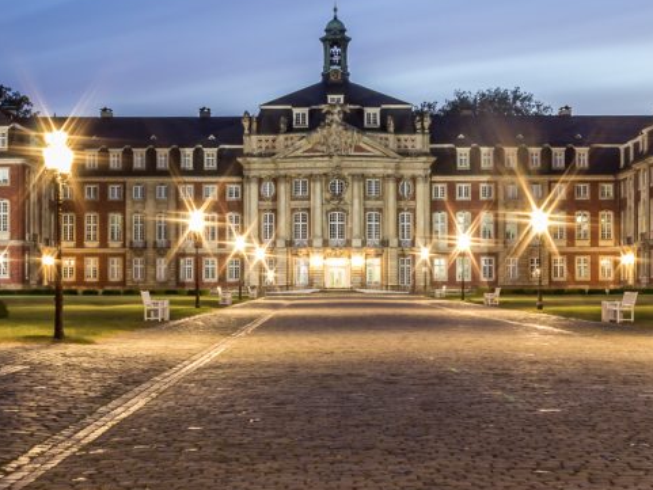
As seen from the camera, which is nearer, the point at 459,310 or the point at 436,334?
the point at 436,334

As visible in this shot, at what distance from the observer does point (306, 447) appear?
1133 centimetres

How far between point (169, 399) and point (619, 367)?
8.67 m

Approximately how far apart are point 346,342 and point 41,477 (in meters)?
18.1

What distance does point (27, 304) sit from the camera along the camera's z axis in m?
57.3

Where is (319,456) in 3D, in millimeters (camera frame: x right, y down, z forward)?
(-60, 1892, 10750)

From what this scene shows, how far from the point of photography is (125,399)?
51.9 feet

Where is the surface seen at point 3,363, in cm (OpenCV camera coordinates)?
(-574, 210, 2144)

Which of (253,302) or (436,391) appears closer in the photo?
(436,391)

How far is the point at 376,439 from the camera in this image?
467 inches

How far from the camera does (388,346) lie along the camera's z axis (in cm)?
2630

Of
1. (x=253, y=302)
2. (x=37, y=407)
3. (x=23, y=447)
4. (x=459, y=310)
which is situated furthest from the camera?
(x=253, y=302)

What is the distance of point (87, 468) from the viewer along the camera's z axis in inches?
405

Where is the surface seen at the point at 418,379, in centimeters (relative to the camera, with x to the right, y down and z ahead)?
(141, 206, 1841)

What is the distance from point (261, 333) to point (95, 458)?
857 inches

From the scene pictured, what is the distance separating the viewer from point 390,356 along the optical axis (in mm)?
23394

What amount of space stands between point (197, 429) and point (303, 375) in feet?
21.2

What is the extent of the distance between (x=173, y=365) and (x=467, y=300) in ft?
164

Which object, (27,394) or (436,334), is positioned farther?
(436,334)

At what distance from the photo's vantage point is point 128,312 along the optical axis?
1822 inches

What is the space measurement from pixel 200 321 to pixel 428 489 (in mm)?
31457

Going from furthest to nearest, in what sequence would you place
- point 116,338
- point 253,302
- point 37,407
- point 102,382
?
point 253,302, point 116,338, point 102,382, point 37,407

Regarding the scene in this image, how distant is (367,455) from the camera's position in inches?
426
